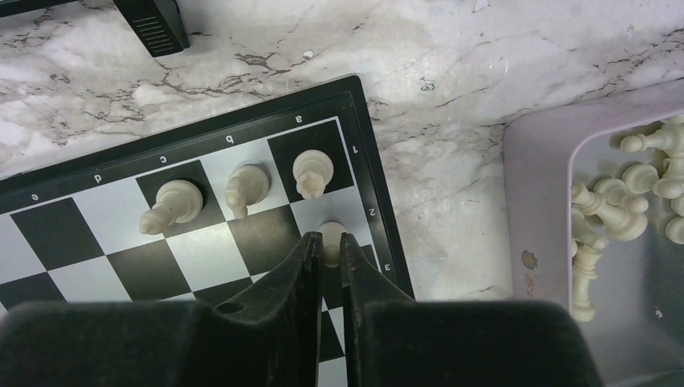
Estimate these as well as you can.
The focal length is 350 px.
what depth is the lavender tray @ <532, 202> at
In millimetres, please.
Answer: approx. 159 millimeters
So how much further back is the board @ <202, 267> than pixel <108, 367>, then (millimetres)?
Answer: approx. 144 millimeters
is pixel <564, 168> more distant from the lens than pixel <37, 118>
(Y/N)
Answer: N
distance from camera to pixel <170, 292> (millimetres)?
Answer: approx. 178 millimeters
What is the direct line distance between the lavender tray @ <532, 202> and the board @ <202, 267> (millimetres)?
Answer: approx. 161 millimeters
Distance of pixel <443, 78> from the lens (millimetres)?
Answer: approx. 164 millimeters
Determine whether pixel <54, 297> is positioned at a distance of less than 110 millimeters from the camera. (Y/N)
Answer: N
